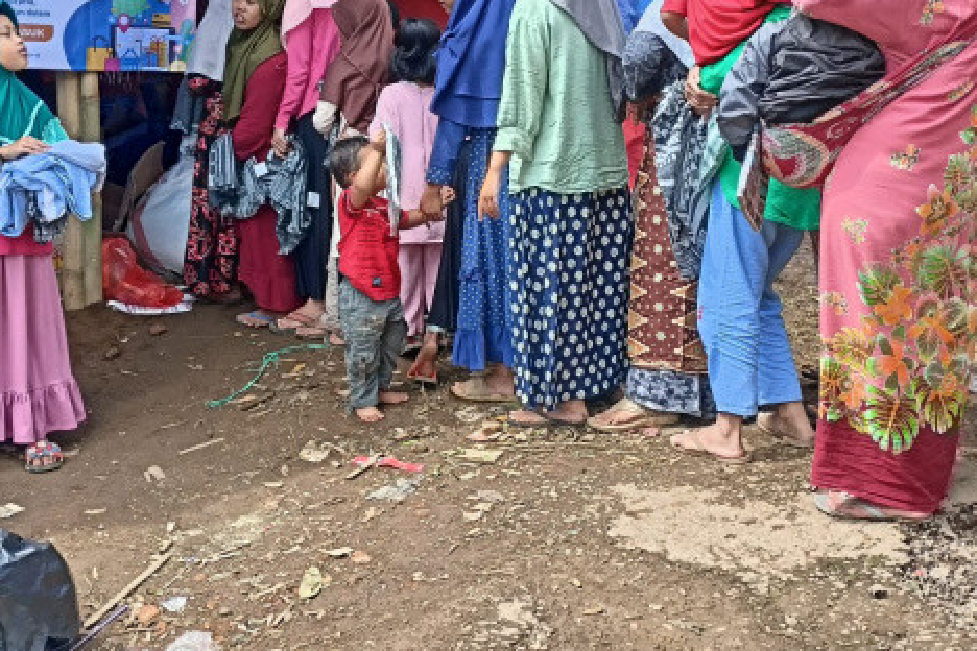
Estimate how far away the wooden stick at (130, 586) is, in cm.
321.0
